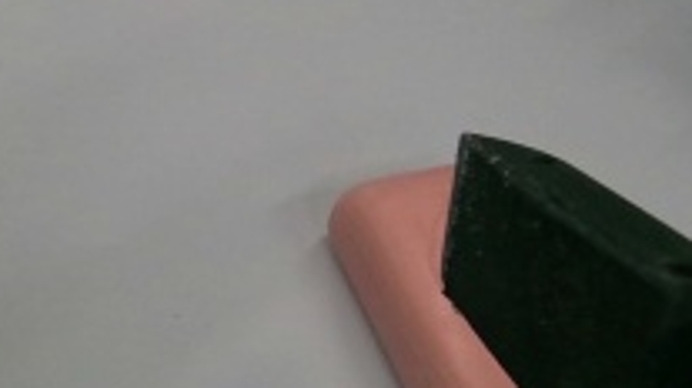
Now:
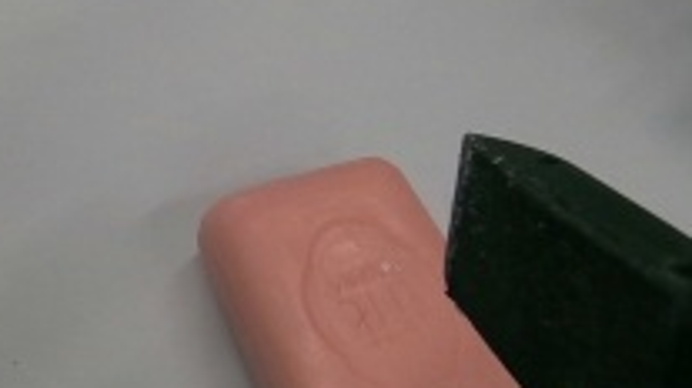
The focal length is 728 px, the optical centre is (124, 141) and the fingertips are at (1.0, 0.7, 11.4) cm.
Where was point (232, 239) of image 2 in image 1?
[364, 219]
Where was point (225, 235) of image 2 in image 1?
[357, 216]
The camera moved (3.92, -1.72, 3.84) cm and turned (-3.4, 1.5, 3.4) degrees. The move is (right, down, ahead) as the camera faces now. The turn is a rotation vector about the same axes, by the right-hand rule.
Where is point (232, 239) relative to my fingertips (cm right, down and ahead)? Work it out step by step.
Match in image 1: (364, 219)
Lens distortion: small
Without the rotation = (364, 219) rotated by (3.4, -1.5, -3.4) degrees = (345, 161)
Disparity in x = 345 − 232 = 113 px
Pixels from centre = 345 − 124 = 221 px
Depth = (focal length × move right − pixels from centre × move ahead) / disparity = (728 × 3.92 − 221 × 3.84) / 113 = (2853.76 − 848.64) / 113 = 2005.12 / 113 = 17.7 cm
Right of the camera = (x − centre x) × depth / focal length = (232 − 124) × 17.7 / 728 = 2.6 cm
Down from the camera = (y − centre y) × depth / focal length = (239 − 141) × 17.7 / 728 = 2.4 cm
From the fingertips = (right, down, depth) − fingertips = (2.6, 2.4, 17.7) − (1.0, 0.7, 11.4) = (1.6, 1.7, 6.3) cm
Between the fingers? no
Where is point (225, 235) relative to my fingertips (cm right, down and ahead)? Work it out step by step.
Match in image 1: (357, 216)
Lens distortion: small
Without the rotation = (357, 216) rotated by (3.4, -1.5, -3.4) degrees = (338, 159)
Disparity in x = 338 − 225 = 113 px
Pixels from centre = 338 − 124 = 214 px
Depth = (focal length × move right − pixels from centre × move ahead) / disparity = (728 × 3.92 − 214 × 3.84) / 113 = (2853.76 − 821.76) / 113 = 2032 / 113 = 18.0 cm
Right of the camera = (x − centre x) × depth / focal length = (225 − 124) × 18.0 / 728 = 2.5 cm
Down from the camera = (y − centre y) × depth / focal length = (235 − 141) × 18.0 / 728 = 2.3 cm
From the fingertips = (right, down, depth) − fingertips = (2.5, 2.3, 18.0) − (1.0, 0.7, 11.4) = (1.5, 1.6, 6.6) cm
Between the fingers? no
